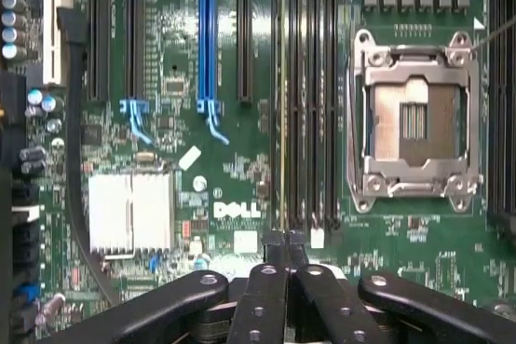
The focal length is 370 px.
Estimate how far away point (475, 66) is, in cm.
20.7
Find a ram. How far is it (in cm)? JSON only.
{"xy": [284, 90], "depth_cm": 20.6}
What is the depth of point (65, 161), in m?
0.20
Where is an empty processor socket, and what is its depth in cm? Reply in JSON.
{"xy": [413, 118], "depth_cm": 20.7}
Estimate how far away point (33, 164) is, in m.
0.20
